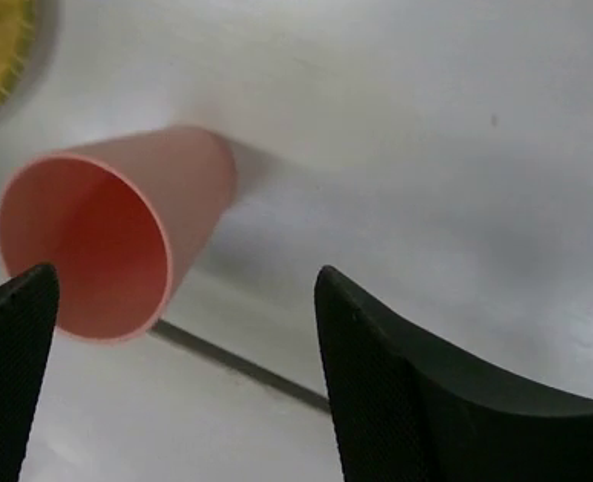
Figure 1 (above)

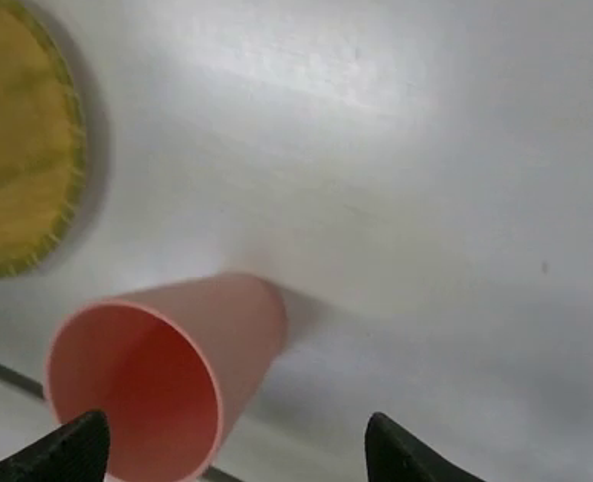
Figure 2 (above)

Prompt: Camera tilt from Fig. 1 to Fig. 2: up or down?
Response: up

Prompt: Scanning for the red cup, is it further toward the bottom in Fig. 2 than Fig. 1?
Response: yes

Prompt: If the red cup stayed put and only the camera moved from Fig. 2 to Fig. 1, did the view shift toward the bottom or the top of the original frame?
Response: the bottom

